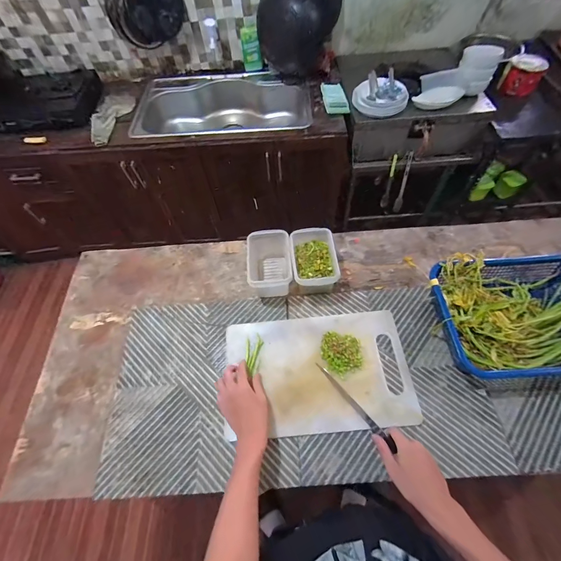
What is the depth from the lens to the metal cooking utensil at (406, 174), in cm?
137.6
